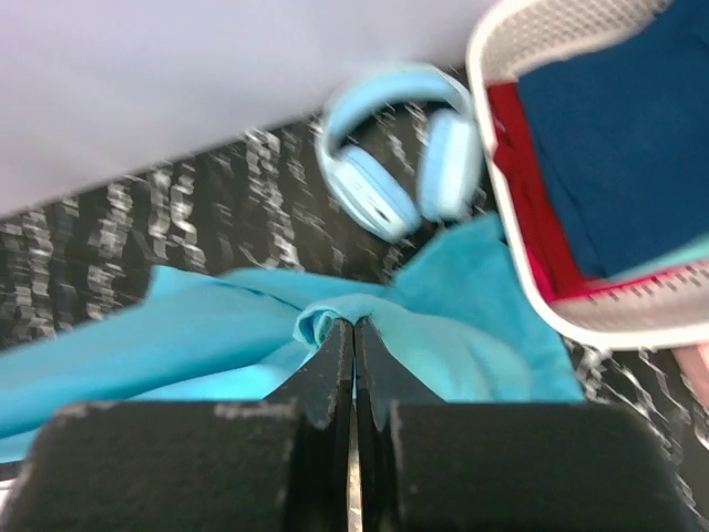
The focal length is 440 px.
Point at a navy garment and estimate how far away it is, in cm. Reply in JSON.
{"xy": [616, 115], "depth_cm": 39.7}
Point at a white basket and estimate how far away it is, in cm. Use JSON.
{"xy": [521, 36], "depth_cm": 45.8}
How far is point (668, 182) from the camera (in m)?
0.377
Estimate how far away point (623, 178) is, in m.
0.393
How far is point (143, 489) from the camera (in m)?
0.030
